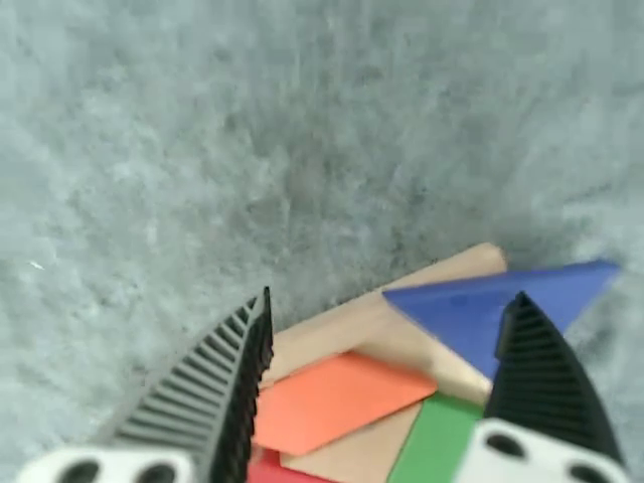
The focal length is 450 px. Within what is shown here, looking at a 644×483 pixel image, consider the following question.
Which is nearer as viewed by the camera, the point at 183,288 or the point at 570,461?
the point at 570,461

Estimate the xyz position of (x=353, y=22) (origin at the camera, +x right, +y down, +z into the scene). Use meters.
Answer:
(0.009, -0.054, 0.111)

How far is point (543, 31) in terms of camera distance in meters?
0.11

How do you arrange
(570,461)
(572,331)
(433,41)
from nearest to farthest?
(570,461) < (433,41) < (572,331)

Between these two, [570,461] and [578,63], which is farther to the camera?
[578,63]

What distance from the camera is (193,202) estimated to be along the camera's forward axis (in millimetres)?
123

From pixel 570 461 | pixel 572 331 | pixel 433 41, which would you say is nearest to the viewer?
pixel 570 461

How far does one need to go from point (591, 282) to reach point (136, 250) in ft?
0.41

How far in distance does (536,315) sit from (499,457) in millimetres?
45

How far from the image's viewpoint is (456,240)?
126mm

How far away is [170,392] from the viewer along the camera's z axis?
8.7cm

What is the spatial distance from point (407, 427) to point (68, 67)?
13.8 cm

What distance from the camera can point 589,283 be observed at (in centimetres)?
12.3

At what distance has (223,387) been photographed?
0.09 m

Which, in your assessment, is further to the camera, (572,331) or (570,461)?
(572,331)

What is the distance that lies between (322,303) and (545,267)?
0.208ft

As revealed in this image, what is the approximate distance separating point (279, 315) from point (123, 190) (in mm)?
55

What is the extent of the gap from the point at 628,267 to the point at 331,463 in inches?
4.13

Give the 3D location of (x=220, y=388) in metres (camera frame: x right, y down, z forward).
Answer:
(-0.019, 0.028, 0.088)

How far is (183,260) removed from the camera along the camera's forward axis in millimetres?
128

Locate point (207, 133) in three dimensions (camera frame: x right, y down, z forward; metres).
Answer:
(-0.029, -0.029, 0.118)

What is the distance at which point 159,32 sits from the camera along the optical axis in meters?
0.11

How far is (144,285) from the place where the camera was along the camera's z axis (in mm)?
130
